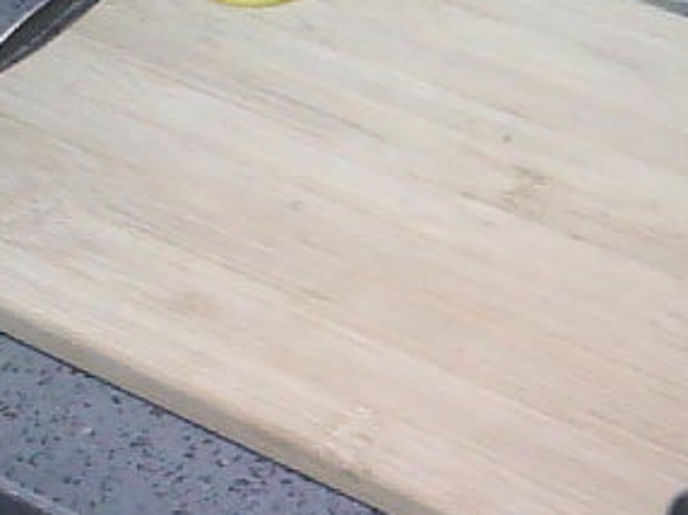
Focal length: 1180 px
What distance separates the spot at x=236, y=184 from the spot at x=42, y=379?
A. 0.09 m B. 0.72 m C. 0.36 m D. 0.18 m
A
Camera distance of the spot at x=304, y=160?
A. 1.61 m B. 0.20 m C. 0.40 m D. 0.80 m
C
Give the 3D distance separating the spot at x=251, y=251 and the spot at x=304, y=160.
A. 0.04 m B. 0.01 m C. 0.02 m
A
depth check: the spot at x=73, y=25 vs the spot at x=236, y=184, which is farther
A. the spot at x=236, y=184 B. the spot at x=73, y=25
B
what depth is the spot at x=22, y=227 at
A. 0.97 m B. 0.61 m C. 0.38 m
C
What's the distance to the spot at x=251, y=251 from the camera position?
A. 0.37 m B. 0.20 m
A
From the camera, how far is the spot at x=42, y=379?
A. 0.23 m B. 0.36 m
B
